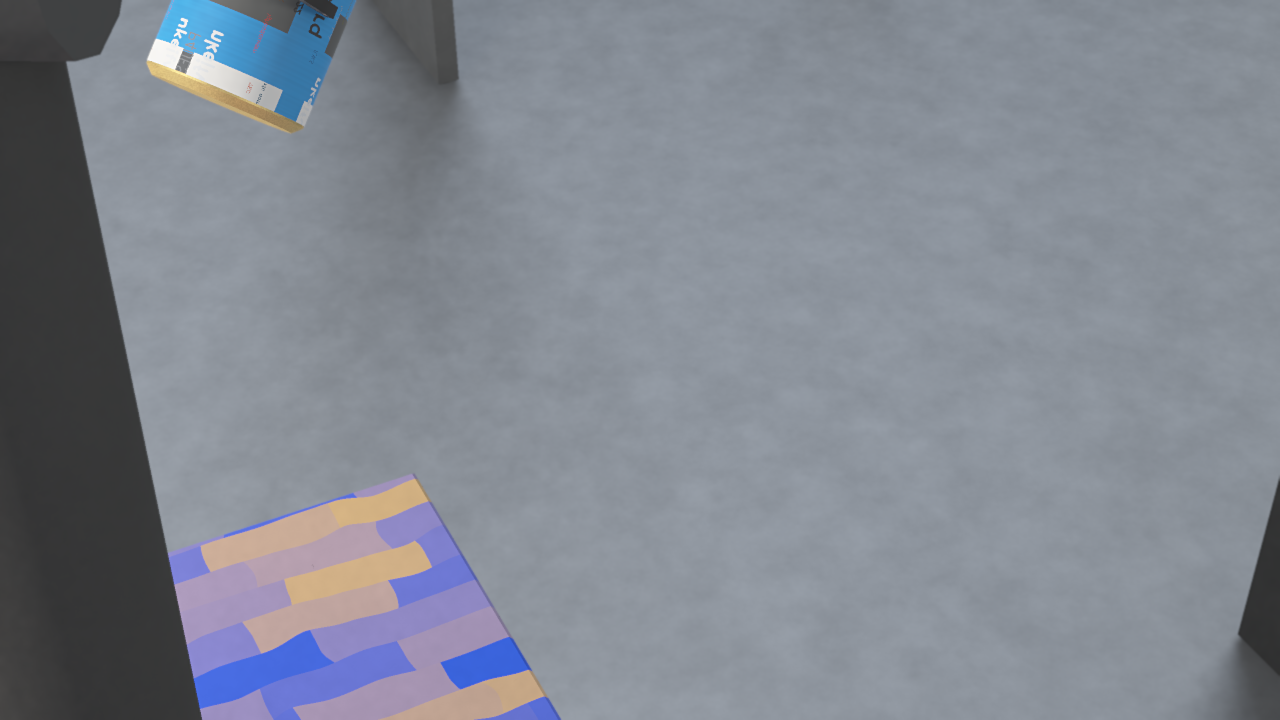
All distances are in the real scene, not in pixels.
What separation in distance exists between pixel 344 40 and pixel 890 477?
130.5 cm

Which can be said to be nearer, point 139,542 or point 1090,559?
point 139,542

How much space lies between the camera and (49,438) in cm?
53.4

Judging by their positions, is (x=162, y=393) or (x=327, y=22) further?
(x=162, y=393)

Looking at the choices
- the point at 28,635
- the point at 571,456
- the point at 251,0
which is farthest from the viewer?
the point at 571,456

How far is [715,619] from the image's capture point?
212.6 centimetres

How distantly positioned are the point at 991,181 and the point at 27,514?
2.37 m

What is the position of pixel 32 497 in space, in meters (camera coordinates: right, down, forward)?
(-0.170, 0.038, 0.541)

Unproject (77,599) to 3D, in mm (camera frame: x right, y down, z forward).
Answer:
(-165, 70, 568)

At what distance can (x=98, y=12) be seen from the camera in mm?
482

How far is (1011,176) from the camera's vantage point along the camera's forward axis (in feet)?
9.18

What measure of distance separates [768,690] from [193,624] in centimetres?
115.7

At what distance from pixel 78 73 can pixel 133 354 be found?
2.447ft

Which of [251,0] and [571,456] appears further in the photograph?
[571,456]

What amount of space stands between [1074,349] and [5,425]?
209.4 centimetres

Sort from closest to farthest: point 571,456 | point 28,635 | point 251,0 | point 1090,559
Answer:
point 28,635 < point 251,0 < point 1090,559 < point 571,456

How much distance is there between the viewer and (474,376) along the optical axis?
2457mm

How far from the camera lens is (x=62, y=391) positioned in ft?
1.74

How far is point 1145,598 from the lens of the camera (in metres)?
2.14

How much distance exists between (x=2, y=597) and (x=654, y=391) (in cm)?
188.0

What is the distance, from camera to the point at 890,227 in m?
2.70

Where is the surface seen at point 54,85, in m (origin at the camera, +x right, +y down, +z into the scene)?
(-0.149, -0.070, 0.494)

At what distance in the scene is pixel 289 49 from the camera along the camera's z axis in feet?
2.76
